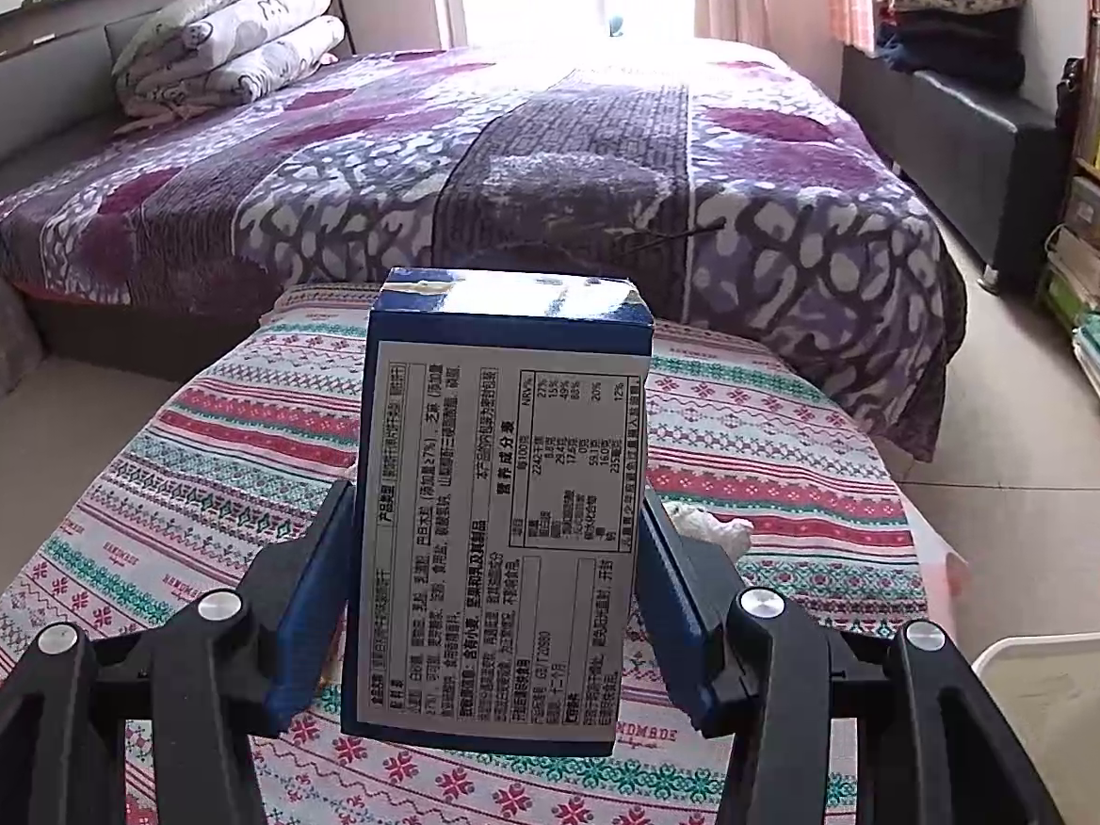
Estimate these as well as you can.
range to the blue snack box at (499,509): 105 mm
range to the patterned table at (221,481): 385 mm
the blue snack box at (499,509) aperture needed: 53 mm
